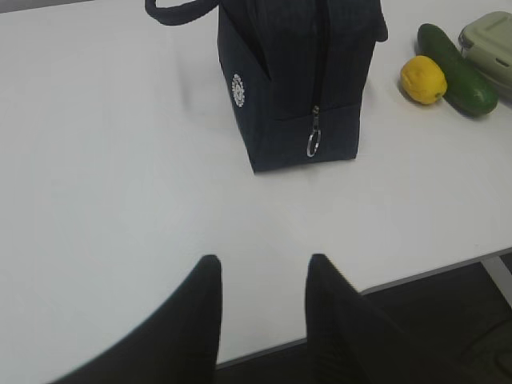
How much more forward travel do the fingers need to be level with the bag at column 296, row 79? Roughly 23.6 cm.
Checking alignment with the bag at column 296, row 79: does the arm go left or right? Right.
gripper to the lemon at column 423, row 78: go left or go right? Right.
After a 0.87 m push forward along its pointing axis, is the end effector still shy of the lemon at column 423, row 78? No.
